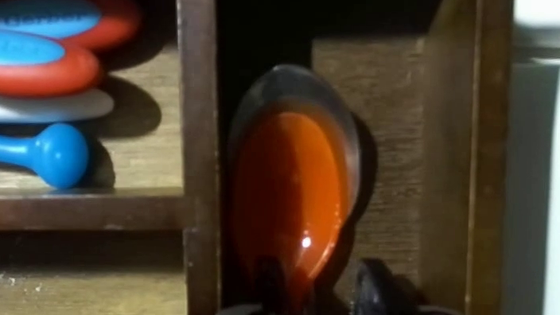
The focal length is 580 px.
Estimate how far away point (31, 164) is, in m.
0.178
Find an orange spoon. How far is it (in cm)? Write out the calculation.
Location: (293, 143)
Opposite edges: (294, 65), (294, 314)
Apparent size = 314 − 65 = 249 px
Real size ≈ 7.7 cm
Distance = focal length × real size ÷ apparent size = 580 × 7.7 ÷ 249 = 17.9 cm
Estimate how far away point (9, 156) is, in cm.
17.8
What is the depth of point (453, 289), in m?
0.153
